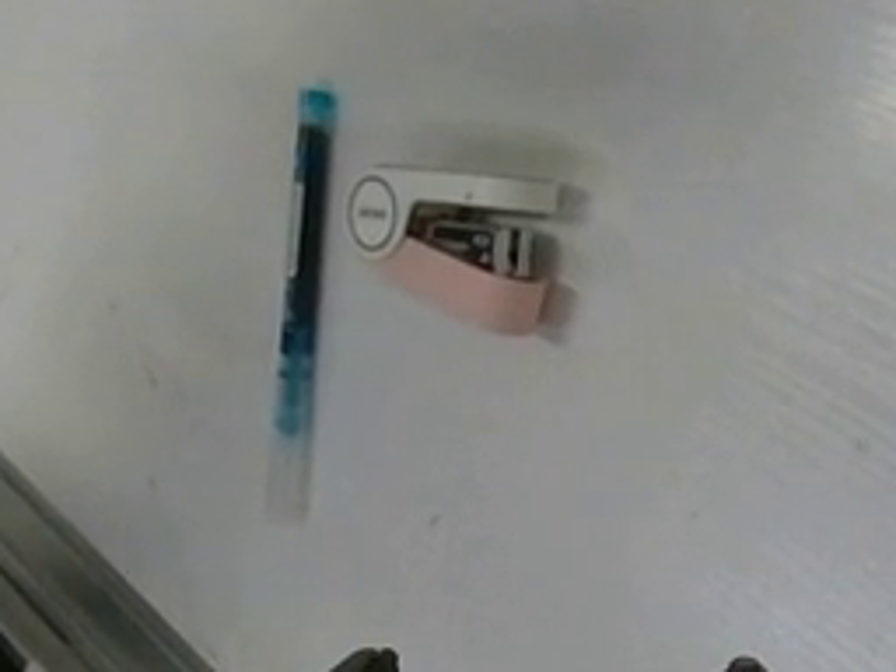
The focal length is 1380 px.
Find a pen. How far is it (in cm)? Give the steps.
Position in the image: (313, 141)
Opposite edges: (286, 519), (317, 90)
Size in pixels = sqrt((317 - 286)^2 + (519 - 90)^2) = 430 px
Physical size: about 14.2 cm
Depth = focal length * physical size / size in pixels = 1380 * 14.2 / 430 = 45.6 cm
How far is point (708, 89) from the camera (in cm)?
34.1
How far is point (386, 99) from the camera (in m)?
0.420
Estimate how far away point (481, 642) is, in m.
0.411
